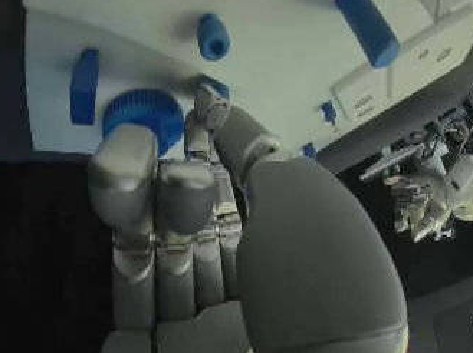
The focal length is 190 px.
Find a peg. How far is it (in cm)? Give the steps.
Position in the image: (213, 36)
Edge pixels: (208, 13), (218, 61)
Span in the image = sqrt((218 - 208)^2 + (61 - 13)^2) = 49 px
Actual span: about 1.8 cm
Distance from the camera = focal length * actual span / span in the image = 190 * 1.8 / 49 = 7.0 cm
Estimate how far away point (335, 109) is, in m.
0.213
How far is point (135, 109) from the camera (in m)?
0.099
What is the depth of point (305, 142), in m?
0.277
